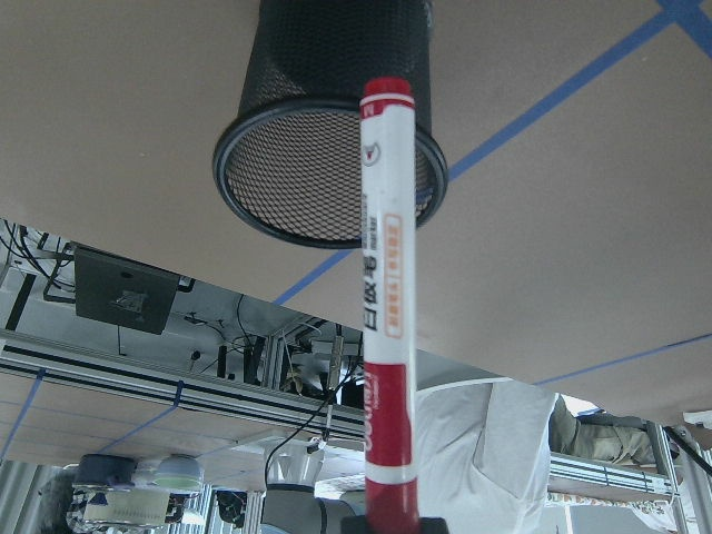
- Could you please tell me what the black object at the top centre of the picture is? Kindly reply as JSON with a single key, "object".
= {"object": "mesh pen holder"}
- Estimate the camera's range to the red marker seen at (384,302). Answer in centimeters. Round it.
= 13
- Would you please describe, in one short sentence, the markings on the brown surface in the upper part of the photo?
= The brown surface is marked with straight blue lines.
- quick check: the spot at pixel (431,162) or the spot at pixel (22,16) closer to cam?
= spot at pixel (431,162)
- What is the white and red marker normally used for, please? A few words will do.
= Writing on a whiteboard
